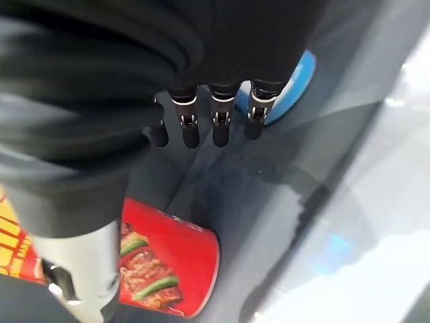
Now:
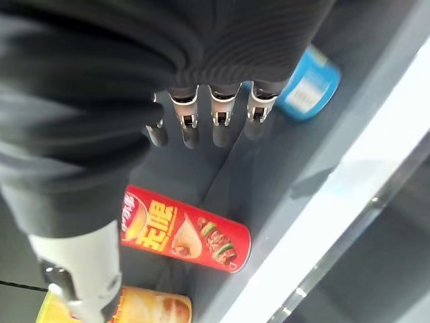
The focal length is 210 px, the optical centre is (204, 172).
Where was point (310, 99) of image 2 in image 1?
hidden
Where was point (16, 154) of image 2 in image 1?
on the gripper
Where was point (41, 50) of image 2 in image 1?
on the gripper
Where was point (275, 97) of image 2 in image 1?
on the gripper
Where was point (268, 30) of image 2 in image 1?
on the gripper
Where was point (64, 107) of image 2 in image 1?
on the gripper
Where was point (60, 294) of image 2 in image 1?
on the gripper
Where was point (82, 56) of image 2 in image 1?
on the gripper
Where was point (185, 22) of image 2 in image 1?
on the gripper
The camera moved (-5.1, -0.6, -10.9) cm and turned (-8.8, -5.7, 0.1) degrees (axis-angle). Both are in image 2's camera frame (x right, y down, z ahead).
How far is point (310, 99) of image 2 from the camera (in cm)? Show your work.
In image 1: hidden, so can't triangulate
Depth by eye: about 23.9 cm
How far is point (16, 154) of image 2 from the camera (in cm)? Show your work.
In image 1: it moves with the camera, so can't triangulate
Depth by eye: about 4.6 cm
